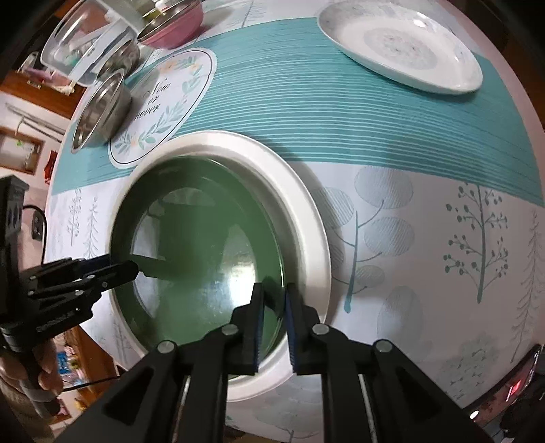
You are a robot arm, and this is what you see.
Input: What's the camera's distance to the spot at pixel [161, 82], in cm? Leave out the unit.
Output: 20.1
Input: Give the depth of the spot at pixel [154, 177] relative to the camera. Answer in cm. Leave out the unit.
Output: 15.1
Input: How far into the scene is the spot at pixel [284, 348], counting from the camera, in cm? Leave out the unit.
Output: 11.4
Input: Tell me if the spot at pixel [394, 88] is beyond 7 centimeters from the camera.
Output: Yes
